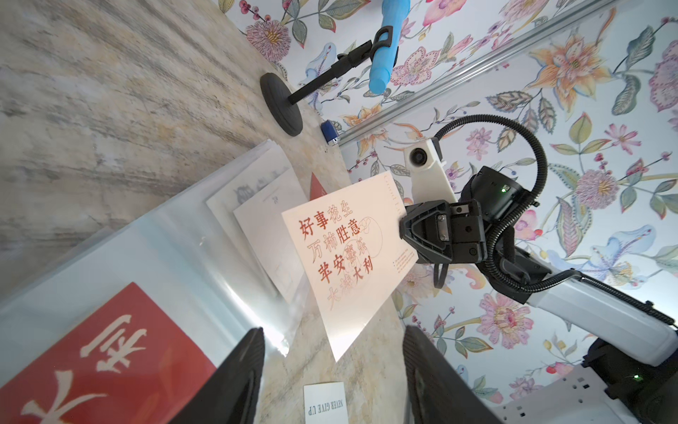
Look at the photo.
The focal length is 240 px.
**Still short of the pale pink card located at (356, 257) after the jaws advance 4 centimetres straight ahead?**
yes

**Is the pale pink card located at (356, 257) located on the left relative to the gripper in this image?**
no

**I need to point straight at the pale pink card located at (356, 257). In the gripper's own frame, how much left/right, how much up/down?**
right by 1.5 centimetres / down by 2.3 centimetres

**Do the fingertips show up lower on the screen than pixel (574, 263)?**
yes

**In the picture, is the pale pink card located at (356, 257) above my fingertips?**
yes

